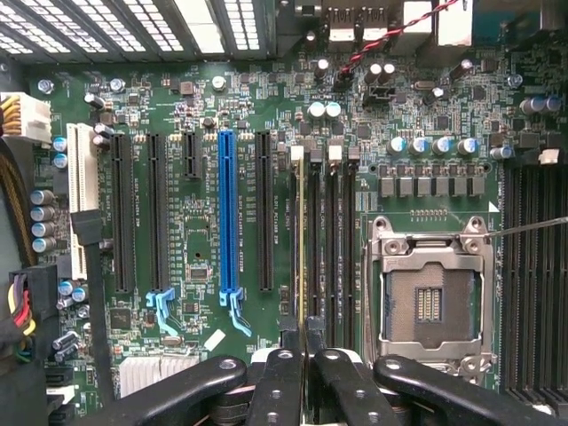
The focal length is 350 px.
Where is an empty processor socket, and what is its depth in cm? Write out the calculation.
Location: (429, 298)
Edge pixels: (380, 299), (493, 299)
Size in pixels = 493 - 380 = 113 px
Physical size ~ 6.8 cm
Distance from the camera = focal length * physical size / size in pixels = 350 * 6.8 / 113 = 21.1 cm
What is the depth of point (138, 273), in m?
0.21
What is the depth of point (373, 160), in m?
0.20
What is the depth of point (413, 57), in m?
0.20
